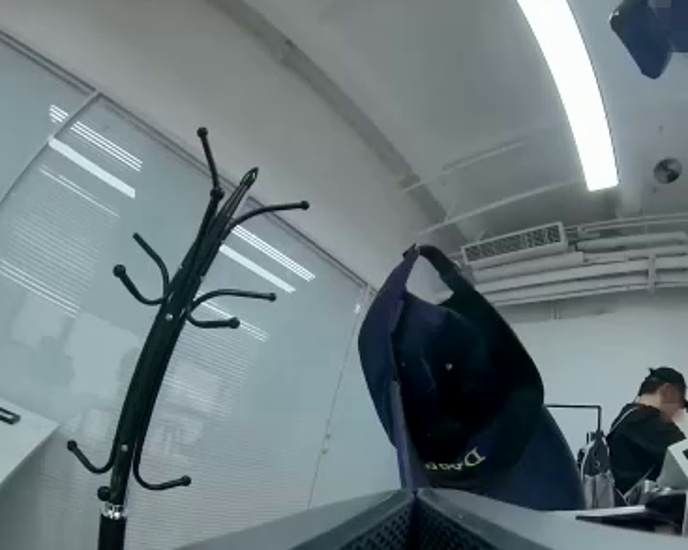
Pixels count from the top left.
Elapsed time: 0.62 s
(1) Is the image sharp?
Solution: No, somewhat soft
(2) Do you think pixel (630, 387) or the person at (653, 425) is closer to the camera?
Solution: the person at (653, 425)
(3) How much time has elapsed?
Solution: The elapsed time is 0.62 s.
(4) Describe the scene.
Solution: This is a tilted, upward-looking view of an office-like room with a black coat rack beside glass panels with blinds. A dark blue cap stands in the middle, and a person in dark clothes and a black cap is at the right. Pipes, a vent and a bright light run along the ceiling.
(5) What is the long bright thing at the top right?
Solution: A ceiling light
